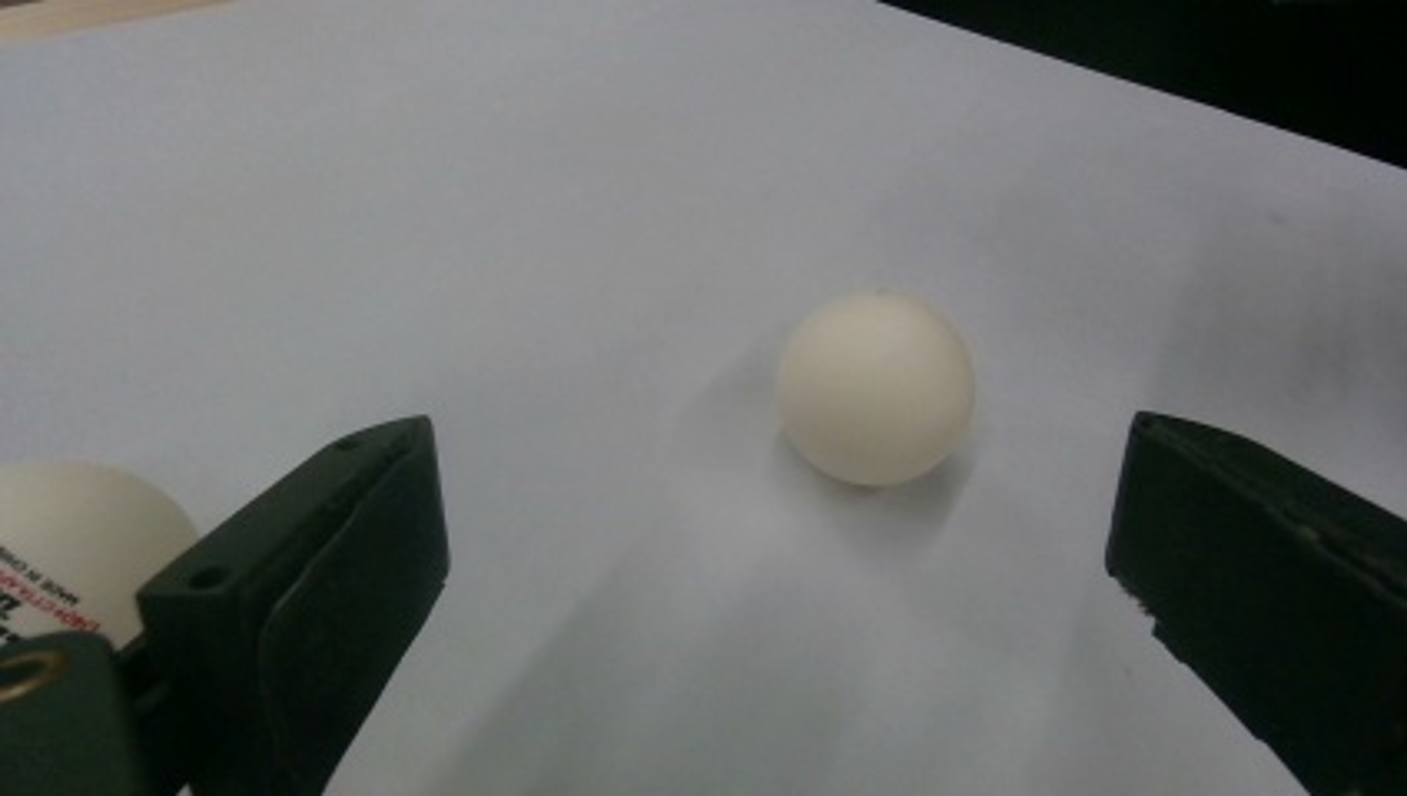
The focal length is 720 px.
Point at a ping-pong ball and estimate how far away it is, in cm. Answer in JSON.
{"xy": [877, 389], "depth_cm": 13.3}
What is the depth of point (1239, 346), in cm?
20.5
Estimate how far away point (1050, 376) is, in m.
0.19
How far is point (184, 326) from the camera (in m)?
0.17
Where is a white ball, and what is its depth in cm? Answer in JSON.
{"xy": [94, 529], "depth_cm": 9.7}
